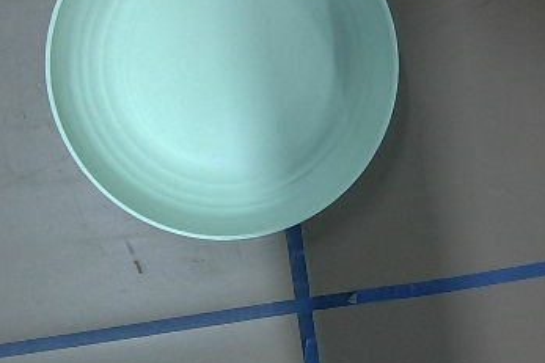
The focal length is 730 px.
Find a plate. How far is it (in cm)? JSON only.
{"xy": [220, 63], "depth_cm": 43.2}
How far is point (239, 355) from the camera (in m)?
0.492
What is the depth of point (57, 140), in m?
0.448
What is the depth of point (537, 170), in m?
0.462
